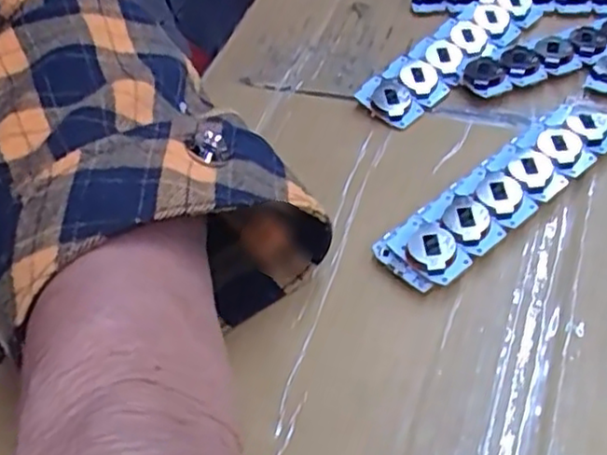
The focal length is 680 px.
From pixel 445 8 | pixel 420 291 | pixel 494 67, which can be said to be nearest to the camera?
pixel 420 291

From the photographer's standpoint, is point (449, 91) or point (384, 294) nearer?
point (384, 294)

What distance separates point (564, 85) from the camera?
29.8 cm

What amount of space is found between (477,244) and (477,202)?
0.061 feet

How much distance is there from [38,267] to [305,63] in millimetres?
196

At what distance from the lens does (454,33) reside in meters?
0.324

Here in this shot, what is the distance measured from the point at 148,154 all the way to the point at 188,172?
1.3cm

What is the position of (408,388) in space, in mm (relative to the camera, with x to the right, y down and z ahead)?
(34, 52, 214)

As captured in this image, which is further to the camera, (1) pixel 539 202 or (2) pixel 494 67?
(2) pixel 494 67

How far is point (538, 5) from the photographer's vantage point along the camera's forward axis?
343 mm

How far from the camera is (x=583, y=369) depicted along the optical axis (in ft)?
0.697

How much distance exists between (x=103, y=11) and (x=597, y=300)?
8.29 inches

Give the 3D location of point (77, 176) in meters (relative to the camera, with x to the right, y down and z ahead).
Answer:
(-0.063, -0.014, 0.200)

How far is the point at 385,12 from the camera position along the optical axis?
357mm

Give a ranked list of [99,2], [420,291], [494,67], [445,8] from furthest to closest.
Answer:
[445,8]
[494,67]
[99,2]
[420,291]

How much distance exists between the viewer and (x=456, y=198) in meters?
0.256

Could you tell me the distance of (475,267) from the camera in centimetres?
24.2

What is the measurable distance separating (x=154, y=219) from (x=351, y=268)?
89mm

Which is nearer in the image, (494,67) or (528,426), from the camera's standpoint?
(528,426)

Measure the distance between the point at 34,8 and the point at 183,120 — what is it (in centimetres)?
8.0

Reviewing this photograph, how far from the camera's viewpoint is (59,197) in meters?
0.195

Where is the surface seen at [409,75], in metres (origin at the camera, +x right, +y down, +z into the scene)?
(0.048, -0.068, 0.309)

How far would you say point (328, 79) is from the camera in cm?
33.1
